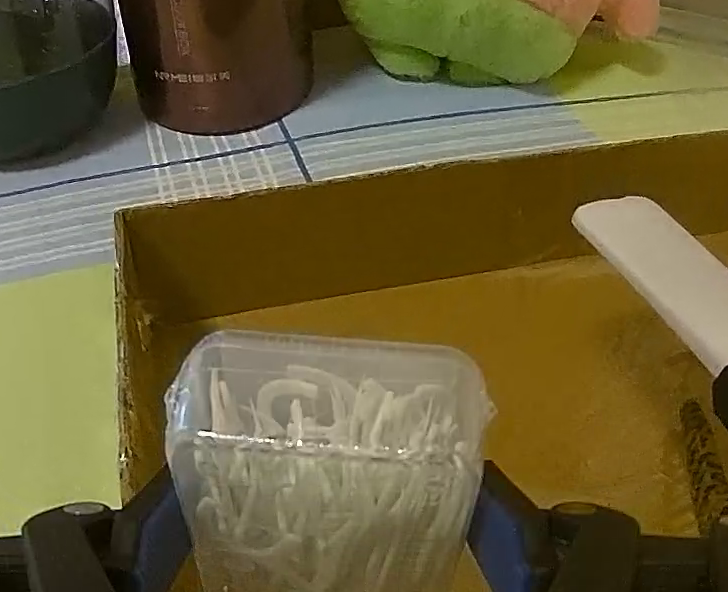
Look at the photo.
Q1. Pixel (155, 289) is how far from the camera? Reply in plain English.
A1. In camera coordinates, pixel (155, 289) has a depth of 11.1 inches.

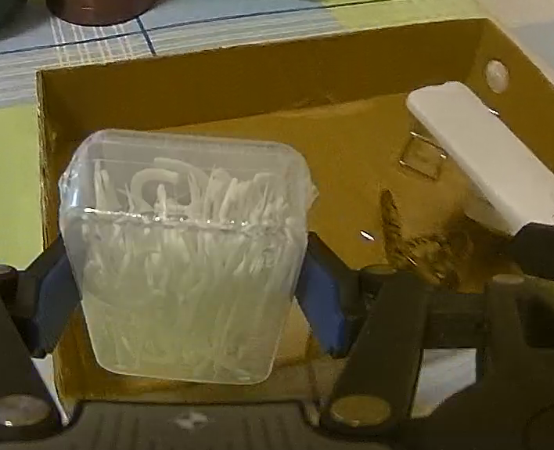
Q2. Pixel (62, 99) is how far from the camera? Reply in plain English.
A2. In camera coordinates, pixel (62, 99) has a depth of 13.3 inches.

